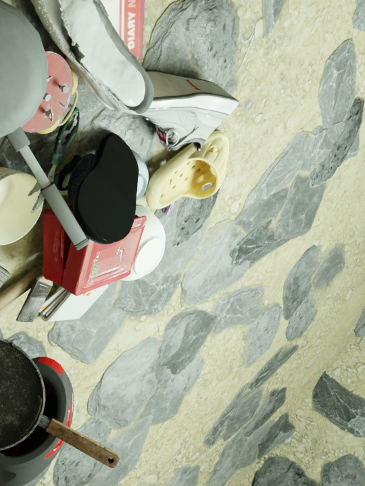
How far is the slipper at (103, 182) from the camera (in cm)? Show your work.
Opposite edges: (112, 132), (102, 244)
Real size across the view ≈ 17.6 cm
Apparent size = √((112 − 102)² + (244 − 132)²) = 112 px
Focal length ≈ 620 px
Depth = focal length × real size ÷ apparent size = 620 × 17.6 ÷ 112 = 97.4 cm
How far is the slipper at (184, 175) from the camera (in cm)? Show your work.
Opposite edges: (140, 202), (228, 157)
Real size across the view ≈ 19.1 cm
Apparent size = √((228 − 140)² + (202 − 157)²) = 99 px
Depth = focal length × real size ÷ apparent size = 620 × 19.1 ÷ 99 = 119.6 cm
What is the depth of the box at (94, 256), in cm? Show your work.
Opposite edges: (42, 249), (138, 249)
Real size across the view ≈ 16.1 cm
Apparent size = 138 − 42 = 96 px
Depth = focal length × real size ÷ apparent size = 620 × 16.1 ÷ 96 = 104.0 cm
